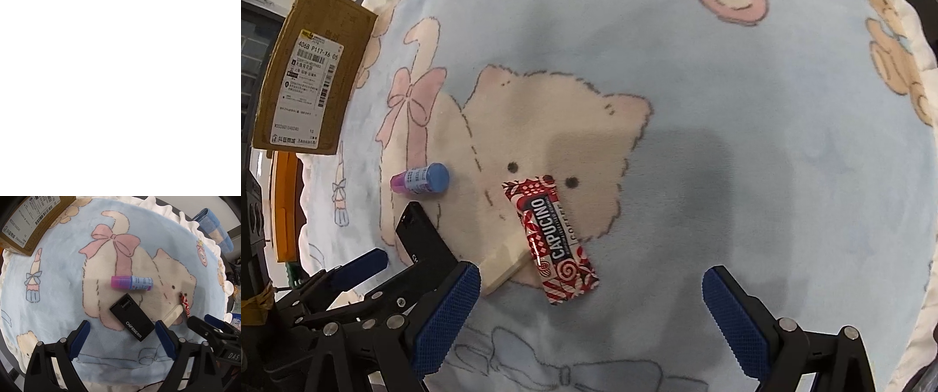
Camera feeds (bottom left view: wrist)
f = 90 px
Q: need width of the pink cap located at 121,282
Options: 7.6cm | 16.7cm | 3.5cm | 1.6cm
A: 1.6cm
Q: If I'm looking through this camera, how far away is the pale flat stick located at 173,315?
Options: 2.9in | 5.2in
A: 5.2in
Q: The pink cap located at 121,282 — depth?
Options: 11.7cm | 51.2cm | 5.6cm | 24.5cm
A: 11.7cm
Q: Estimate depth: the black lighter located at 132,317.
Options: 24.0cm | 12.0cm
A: 12.0cm
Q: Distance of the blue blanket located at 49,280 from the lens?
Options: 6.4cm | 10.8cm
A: 10.8cm
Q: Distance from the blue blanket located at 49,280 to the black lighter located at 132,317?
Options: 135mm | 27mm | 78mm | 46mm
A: 135mm
